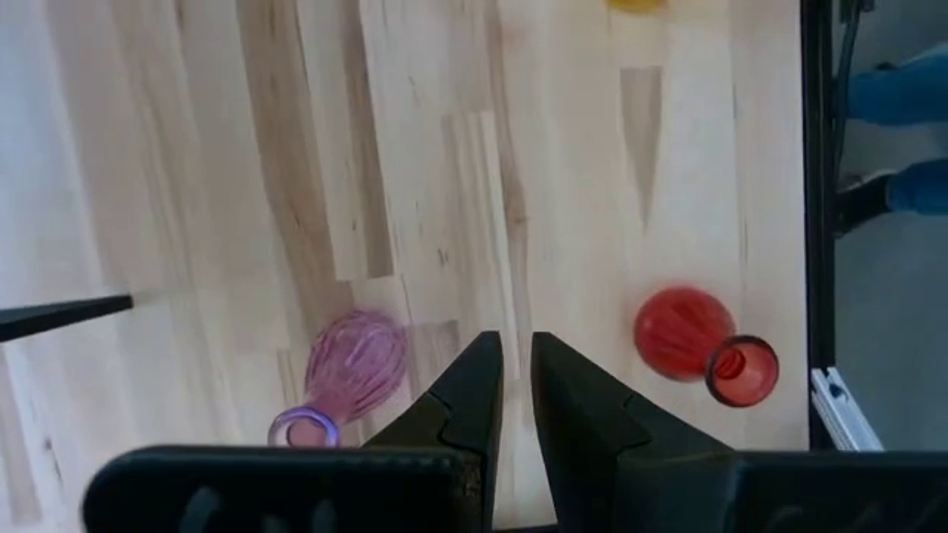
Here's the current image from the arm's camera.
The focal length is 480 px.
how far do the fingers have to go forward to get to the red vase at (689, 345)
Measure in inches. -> 7.8 inches or so.
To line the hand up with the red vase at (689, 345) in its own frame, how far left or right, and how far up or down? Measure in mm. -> It's 137 millimeters to the right and 107 millimeters down in the gripper's frame.
